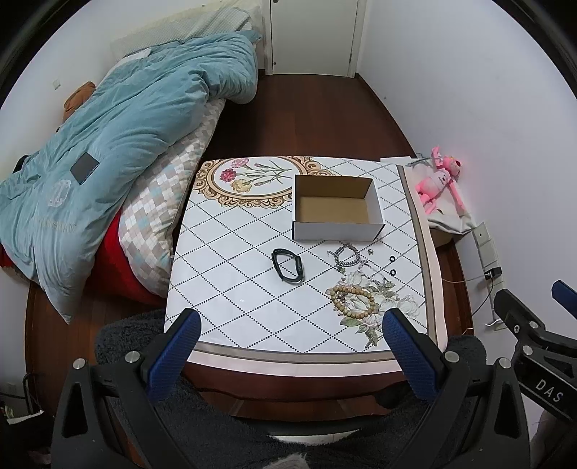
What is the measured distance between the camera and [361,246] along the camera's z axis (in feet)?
1.490

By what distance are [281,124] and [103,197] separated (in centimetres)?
124.7

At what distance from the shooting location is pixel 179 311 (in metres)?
0.386

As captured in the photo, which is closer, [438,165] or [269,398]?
[269,398]

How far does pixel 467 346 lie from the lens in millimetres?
306

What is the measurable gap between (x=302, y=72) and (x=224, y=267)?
2.256m

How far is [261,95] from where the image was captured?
5.025ft

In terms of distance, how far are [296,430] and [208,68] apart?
1057 mm

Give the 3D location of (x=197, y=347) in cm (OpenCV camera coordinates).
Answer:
(-17.3, 19.0, 35.5)

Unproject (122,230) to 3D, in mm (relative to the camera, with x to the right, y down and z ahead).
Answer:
(-396, -35, 411)

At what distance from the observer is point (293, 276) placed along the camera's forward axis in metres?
0.424

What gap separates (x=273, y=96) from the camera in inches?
59.77

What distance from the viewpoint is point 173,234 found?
0.537m

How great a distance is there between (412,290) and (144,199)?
0.656m

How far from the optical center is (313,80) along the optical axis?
5.578 ft

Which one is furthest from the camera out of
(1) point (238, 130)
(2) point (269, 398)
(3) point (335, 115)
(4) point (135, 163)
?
(3) point (335, 115)

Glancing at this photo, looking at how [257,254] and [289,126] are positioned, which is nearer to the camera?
[257,254]

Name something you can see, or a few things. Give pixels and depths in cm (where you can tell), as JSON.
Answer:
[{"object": "table", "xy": [231, 355], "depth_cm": 35.4}, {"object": "pink plush toy", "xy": [438, 180], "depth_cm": 78.5}, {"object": "black band", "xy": [287, 269]}, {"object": "blue quilt", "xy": [119, 144], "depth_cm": 38.6}, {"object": "thin chain", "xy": [371, 269]}, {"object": "wooden bead bracelet", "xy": [355, 301]}]
